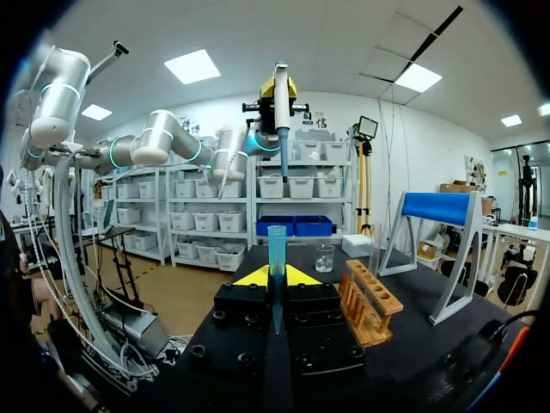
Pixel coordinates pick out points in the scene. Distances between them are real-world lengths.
the point at (188, 140) → the point at (296, 70) length: 208 centimetres.
camera range to the point at (343, 126): 246 centimetres.
distance from camera to the point at (229, 68): 184 centimetres.
camera-to-point at (210, 199) distance: 206 centimetres.
distance between the point at (343, 126) and the point at (229, 68): 184 centimetres.
camera-to-point at (210, 196) distance: 213 centimetres.
estimated 3D distance, the point at (210, 196) to the point at (163, 89): 194 centimetres.
the point at (188, 140) vs the point at (296, 70) nearer: The point at (188, 140).
